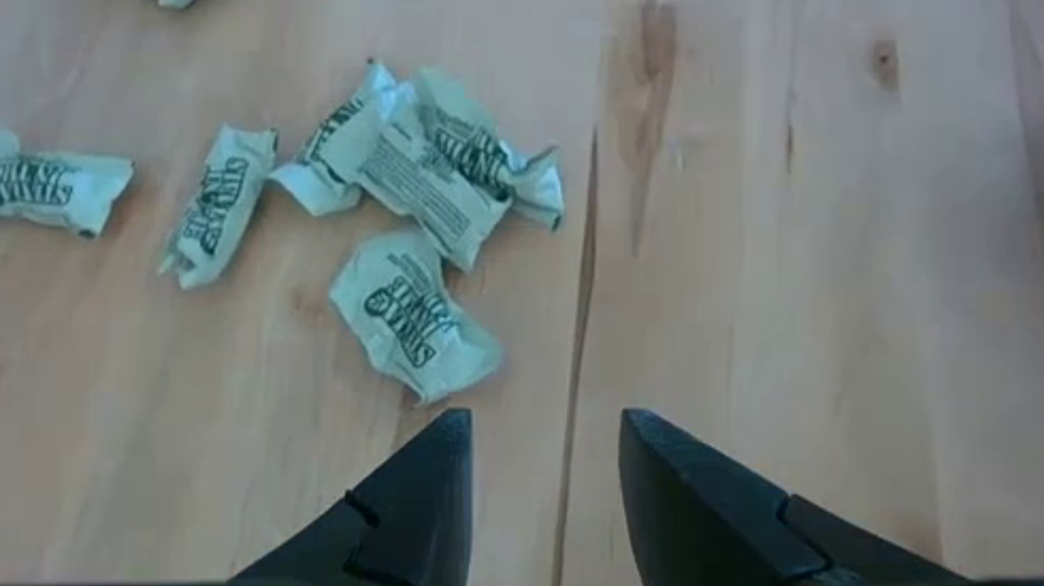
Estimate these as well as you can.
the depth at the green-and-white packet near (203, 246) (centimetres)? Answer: Roughly 19.3 centimetres.
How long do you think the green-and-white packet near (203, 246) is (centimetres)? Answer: Roughly 5.1 centimetres.
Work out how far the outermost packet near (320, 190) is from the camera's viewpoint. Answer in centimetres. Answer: Roughly 19.6 centimetres.
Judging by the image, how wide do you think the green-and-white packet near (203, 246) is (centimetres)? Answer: Roughly 1.7 centimetres.
